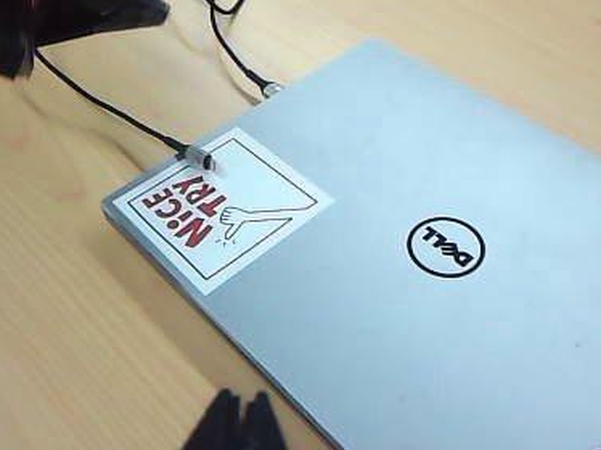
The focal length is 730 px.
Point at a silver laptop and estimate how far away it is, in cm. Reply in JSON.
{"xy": [486, 309], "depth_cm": 35.3}
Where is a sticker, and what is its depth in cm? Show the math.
Position in the image: (211, 220)
Edge pixels: (156, 250), (280, 160)
Size in the image = √((280 - 156)² + (250 - 160)²) = 153 px
True size ≈ 9.0 cm
Depth = focal length · true size / size in the image = 730 · 9.0 / 153 = 42.9 cm
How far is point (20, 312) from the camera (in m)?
0.385
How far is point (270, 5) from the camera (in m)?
0.601
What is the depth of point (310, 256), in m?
0.380
